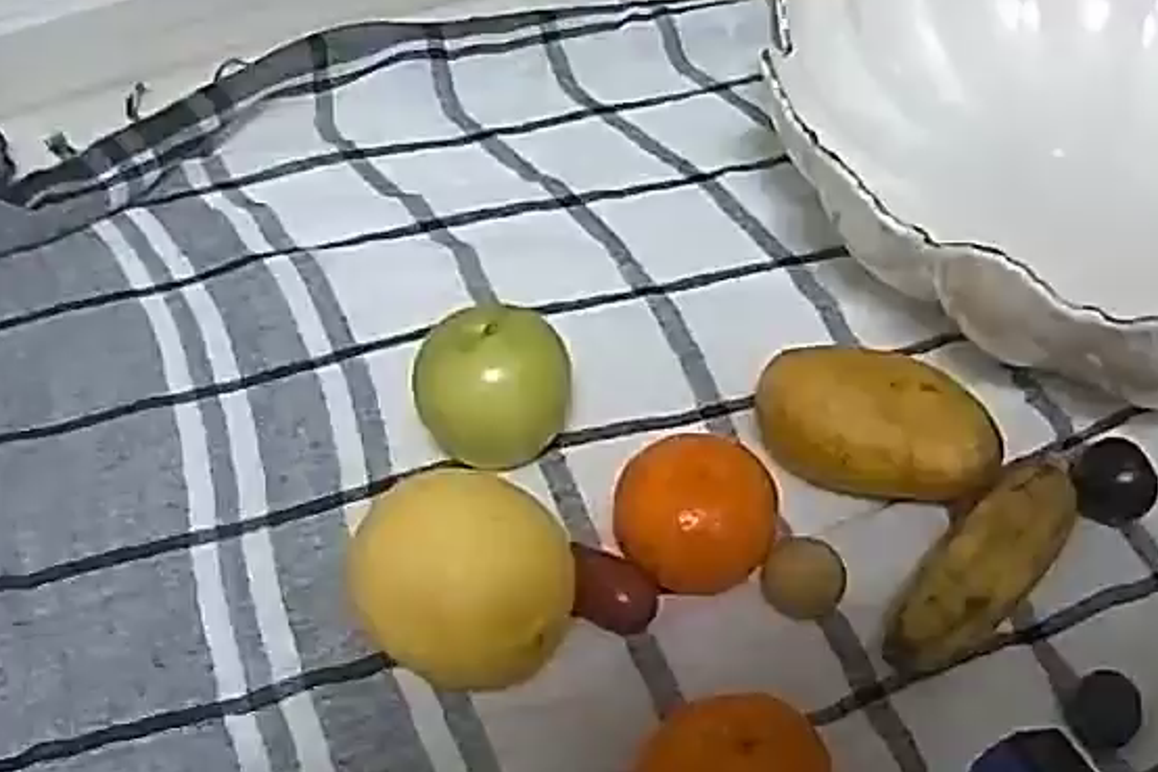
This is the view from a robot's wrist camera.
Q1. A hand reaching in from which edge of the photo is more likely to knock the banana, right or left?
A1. right

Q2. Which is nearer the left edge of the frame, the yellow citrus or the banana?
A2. the yellow citrus

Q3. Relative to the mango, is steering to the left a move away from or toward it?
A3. away from

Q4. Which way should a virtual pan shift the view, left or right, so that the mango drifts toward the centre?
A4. right

